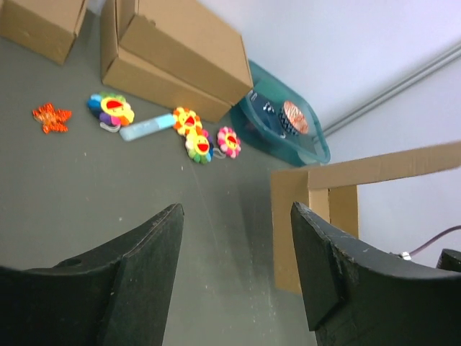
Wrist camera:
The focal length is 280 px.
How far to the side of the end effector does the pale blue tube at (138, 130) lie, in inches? 6.4 inches to the left
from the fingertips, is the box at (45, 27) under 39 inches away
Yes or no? Yes
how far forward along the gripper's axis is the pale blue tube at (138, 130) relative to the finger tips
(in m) 0.275 metres
